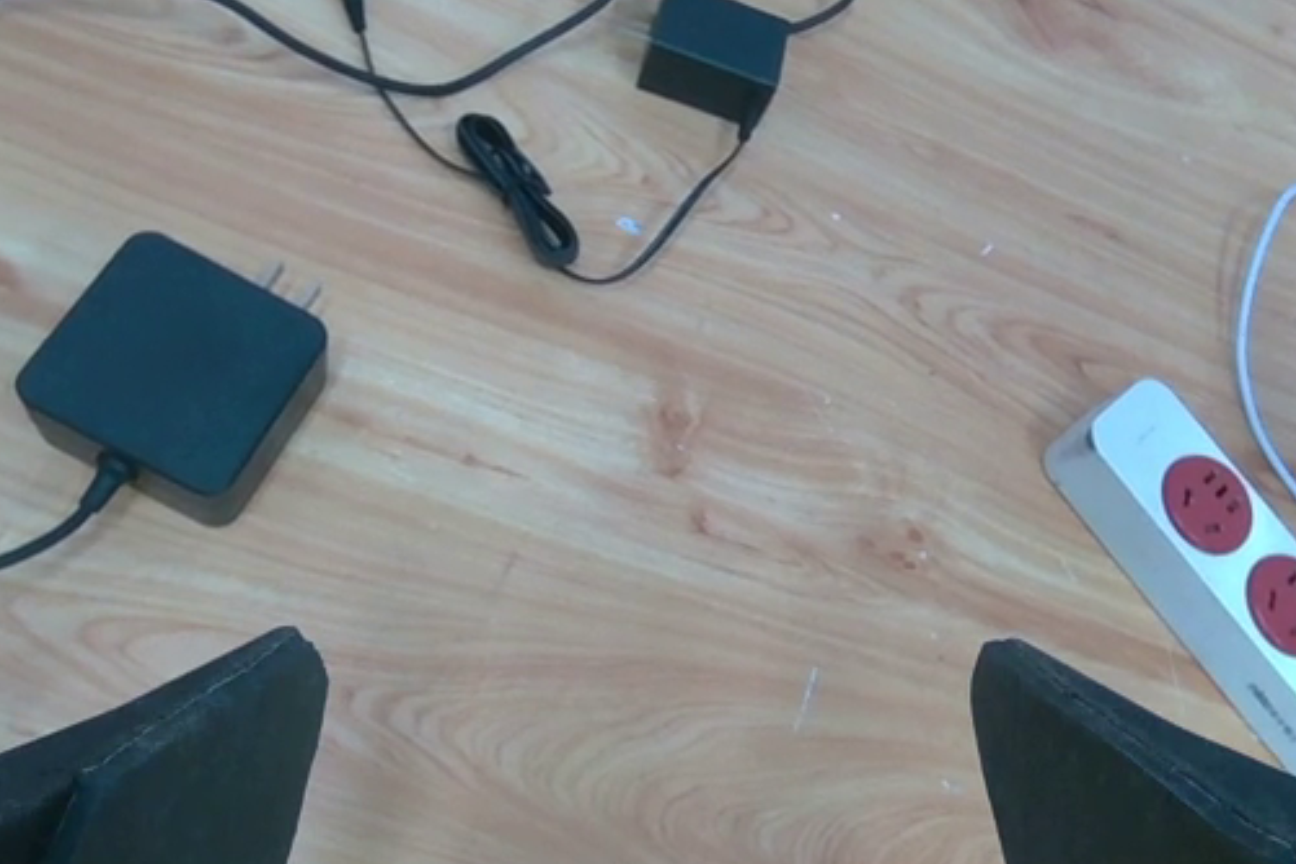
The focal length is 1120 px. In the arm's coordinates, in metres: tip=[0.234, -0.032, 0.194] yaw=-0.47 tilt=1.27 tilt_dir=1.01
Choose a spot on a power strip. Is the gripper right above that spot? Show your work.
Power strip: at (1180, 518)
Where the gripper would land: (475, 819)
Gap right in the image ≈ 0.228 m
Gap up in the image ≈ 0.107 m
Image right, in the arm's axes = (cos(yaw), sin(yaw)) = (cos(-0.47), sin(-0.47)) = (0.892, -0.453)
Image up, in the arm's axes = (-sin(yaw), cos(yaw)) = (0.453, 0.892)
Move = gap right × image right + gap up × image up = 0.228 × (0.892, -0.453) + 0.107 × (0.453, 0.892) = (0.252, -0.008) m
Goal = tip + move = (0.234, -0.032) + (0.252, -0.008) = (0.486, -0.040) m
Length of the move = √(0.252² + (-0.008)²) = 0.252 m
Lined up (within 0.02 m)? 0.252 ≥ 0.02, so no
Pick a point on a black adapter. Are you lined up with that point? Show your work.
Black adapter: at (174, 368)
Where the gripper would land: (475, 819)
Gap right in the image ≈ -0.095 m
Gap up in the image ≈ 0.110 m
Image right, in the arm's axes = (cos(yaw), sin(yaw)) = (cos(-0.47), sin(-0.47)) = (0.892, -0.453)
Image up, in the arm's axes = (-sin(yaw), cos(yaw)) = (0.453, 0.892)
Move = gap right × image right + gap up × image up = -0.095 × (0.892, -0.453) + 0.110 × (0.453, 0.892) = (-0.035, 0.141) m
Goal = tip + move = (0.234, -0.032) + (-0.035, 0.141) = (0.199, 0.109) m
Length of the move = √((-0.035)² + 0.141²) = 0.145 m
Lined up (within 0.02 m)? 0.145 ≥ 0.02, so no
